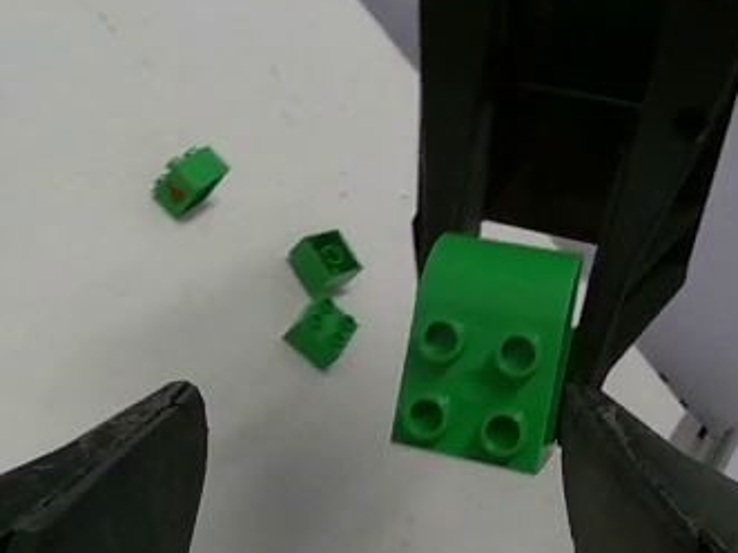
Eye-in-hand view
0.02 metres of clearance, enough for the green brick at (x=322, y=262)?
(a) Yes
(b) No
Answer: (b) No
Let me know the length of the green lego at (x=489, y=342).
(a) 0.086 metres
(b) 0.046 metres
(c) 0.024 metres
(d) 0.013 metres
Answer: (b) 0.046 metres
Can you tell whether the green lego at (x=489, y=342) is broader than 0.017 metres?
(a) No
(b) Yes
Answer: (b) Yes
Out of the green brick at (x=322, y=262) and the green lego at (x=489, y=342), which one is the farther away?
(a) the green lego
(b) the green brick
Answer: (b) the green brick
